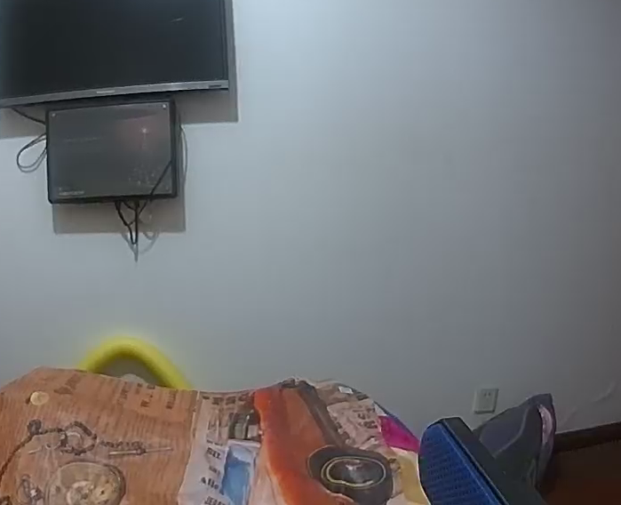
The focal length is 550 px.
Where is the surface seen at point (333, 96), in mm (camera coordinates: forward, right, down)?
(1658, 84, -478)

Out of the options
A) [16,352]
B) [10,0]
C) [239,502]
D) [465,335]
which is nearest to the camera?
[239,502]

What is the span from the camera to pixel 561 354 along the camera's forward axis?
1.884 m

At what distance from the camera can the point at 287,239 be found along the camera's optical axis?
5.522ft

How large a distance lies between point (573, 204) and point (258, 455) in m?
1.483

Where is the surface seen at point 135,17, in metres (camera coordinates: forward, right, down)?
(1.476, -0.492, -0.710)

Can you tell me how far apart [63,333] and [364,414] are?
108.7cm

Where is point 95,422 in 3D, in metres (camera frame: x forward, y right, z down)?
(0.840, -0.353, 0.289)

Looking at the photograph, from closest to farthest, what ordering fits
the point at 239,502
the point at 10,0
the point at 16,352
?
the point at 239,502 → the point at 10,0 → the point at 16,352

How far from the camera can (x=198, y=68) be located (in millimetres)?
1523

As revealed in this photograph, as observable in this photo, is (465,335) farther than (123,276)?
Yes

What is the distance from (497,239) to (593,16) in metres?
0.967

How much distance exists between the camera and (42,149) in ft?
5.060

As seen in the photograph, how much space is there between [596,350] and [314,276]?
1172 mm

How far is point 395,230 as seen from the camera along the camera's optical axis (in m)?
1.730

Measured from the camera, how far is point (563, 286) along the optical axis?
1848 mm

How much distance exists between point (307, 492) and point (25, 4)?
5.132 feet

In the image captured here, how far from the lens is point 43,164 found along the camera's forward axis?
1548 mm

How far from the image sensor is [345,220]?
1.703 m

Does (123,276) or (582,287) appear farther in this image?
(582,287)

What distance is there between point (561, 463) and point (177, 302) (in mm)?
1549

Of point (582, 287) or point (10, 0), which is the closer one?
point (10, 0)

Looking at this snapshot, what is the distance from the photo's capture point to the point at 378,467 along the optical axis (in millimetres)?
858
